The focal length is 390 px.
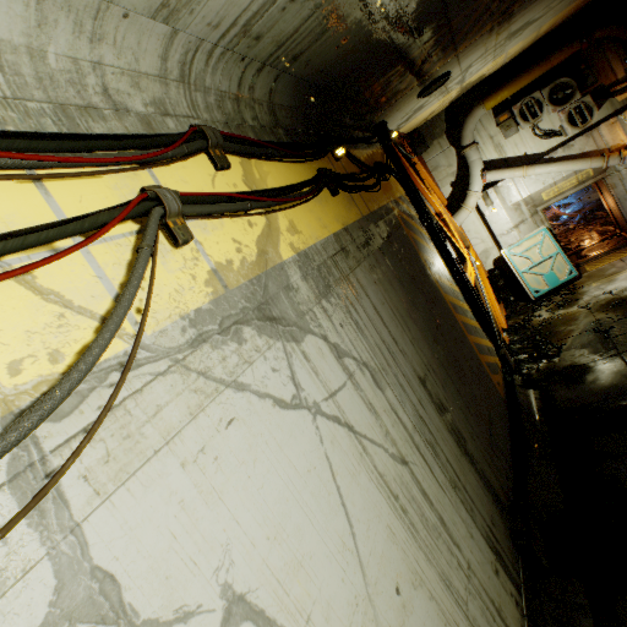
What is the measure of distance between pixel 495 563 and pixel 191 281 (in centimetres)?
425

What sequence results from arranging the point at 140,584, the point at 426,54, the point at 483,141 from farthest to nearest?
the point at 483,141 → the point at 426,54 → the point at 140,584

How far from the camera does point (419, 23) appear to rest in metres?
5.13

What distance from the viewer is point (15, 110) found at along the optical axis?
6.38ft

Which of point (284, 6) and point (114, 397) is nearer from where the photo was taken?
point (114, 397)

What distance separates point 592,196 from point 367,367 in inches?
890

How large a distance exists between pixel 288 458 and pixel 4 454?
150 centimetres

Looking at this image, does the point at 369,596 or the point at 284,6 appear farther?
the point at 284,6

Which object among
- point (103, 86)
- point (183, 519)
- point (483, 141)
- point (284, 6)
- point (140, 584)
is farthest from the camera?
point (483, 141)

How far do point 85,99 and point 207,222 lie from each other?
39.1 inches

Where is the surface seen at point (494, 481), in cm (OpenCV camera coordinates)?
(238, 220, 522)

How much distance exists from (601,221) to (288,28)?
17.5 metres

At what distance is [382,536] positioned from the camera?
113 inches

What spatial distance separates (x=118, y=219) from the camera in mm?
1974

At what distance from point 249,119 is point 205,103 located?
690 mm

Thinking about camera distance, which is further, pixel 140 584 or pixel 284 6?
pixel 284 6

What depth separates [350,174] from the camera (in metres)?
5.88

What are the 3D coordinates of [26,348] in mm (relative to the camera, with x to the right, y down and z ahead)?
(-1137, 135, 1564)

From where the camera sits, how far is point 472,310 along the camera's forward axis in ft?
28.9

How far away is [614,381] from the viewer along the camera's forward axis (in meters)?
7.83

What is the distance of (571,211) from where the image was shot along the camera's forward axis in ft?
65.4

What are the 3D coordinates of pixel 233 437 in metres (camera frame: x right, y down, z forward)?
(-0.44, 0.68, 2.18)

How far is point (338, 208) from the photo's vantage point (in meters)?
4.96
